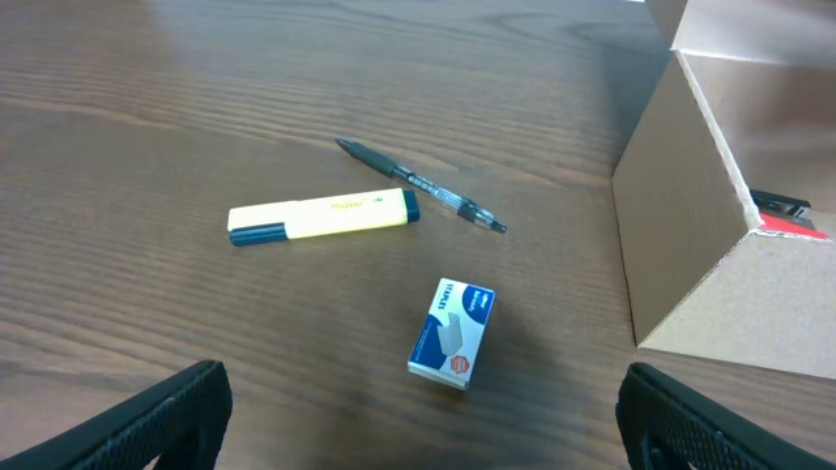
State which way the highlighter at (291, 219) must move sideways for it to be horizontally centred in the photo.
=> Right
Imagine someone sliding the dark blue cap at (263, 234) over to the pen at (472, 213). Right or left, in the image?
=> Right
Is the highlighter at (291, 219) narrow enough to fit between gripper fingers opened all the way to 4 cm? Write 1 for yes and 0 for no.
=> 1
